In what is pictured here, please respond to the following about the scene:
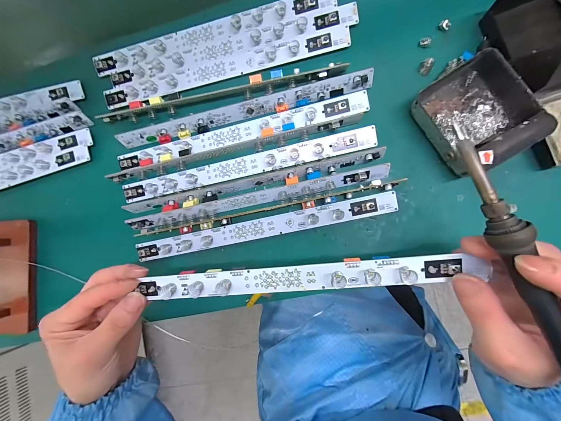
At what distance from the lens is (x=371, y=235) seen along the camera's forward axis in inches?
10.10

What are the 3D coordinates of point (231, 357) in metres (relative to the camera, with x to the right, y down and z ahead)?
(-0.198, 0.601, 1.004)

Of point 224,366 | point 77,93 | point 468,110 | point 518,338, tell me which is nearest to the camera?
point 518,338

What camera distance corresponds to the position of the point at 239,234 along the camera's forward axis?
0.270m

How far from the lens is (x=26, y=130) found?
1.006ft

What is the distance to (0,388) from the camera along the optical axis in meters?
0.561

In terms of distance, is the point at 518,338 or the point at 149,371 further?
the point at 149,371

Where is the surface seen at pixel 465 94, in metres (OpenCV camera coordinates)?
(0.185, -0.115, 0.246)

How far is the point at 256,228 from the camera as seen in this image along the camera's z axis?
26.7 centimetres

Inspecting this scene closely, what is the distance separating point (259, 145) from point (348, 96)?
0.106 metres

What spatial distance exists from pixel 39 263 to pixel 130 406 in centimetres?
22.5

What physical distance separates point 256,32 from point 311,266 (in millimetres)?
252

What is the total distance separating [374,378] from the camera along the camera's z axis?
1.088ft

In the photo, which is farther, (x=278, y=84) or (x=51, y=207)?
(x=51, y=207)

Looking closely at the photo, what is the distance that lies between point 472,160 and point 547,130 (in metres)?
0.124

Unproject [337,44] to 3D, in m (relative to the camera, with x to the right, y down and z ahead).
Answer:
(0.061, -0.178, 0.264)

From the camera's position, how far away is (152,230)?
0.280m

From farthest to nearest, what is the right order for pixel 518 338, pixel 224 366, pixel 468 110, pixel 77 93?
pixel 224 366 > pixel 77 93 > pixel 468 110 > pixel 518 338

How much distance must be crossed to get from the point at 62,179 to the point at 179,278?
0.242 metres

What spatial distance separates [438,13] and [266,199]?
0.263 m

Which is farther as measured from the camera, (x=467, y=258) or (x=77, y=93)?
(x=77, y=93)

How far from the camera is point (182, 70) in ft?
0.930

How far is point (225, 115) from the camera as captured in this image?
0.275m
